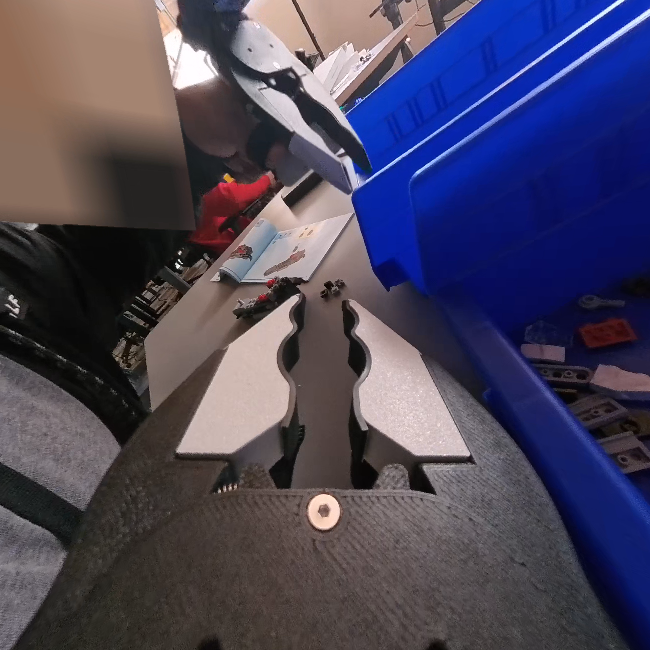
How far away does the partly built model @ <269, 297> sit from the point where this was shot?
I'd say 0.31 metres.

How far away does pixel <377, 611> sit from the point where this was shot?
I'd say 0.04 metres.

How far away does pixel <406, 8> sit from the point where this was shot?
I'd say 2.67 metres.

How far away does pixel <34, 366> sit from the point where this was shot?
I'd say 0.20 metres.

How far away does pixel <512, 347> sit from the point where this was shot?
I'd say 0.10 metres.

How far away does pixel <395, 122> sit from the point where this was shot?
I'd say 0.28 metres.

